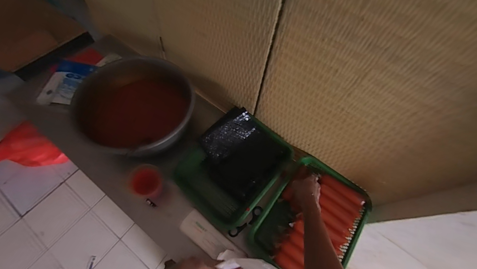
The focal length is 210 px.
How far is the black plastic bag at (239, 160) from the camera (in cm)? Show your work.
Edge pixels: (208, 128), (267, 183)
Physical span across the view: about 26.8 cm
Span in pixels = sqrt((267 - 208)^2 + (183 - 128)^2) = 81 px
Distance = focal length * physical span / span in pixels = 210 * 26.8 / 81 = 69.5 cm
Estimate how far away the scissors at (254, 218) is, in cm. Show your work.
Edge pixels: (230, 236), (262, 207)
Physical span across the view: about 14.0 cm
Span in pixels = sqrt((262 - 230)^2 + (236 - 207)^2) = 43 px
Distance = focal length * physical span / span in pixels = 210 * 14.0 / 43 = 68.4 cm
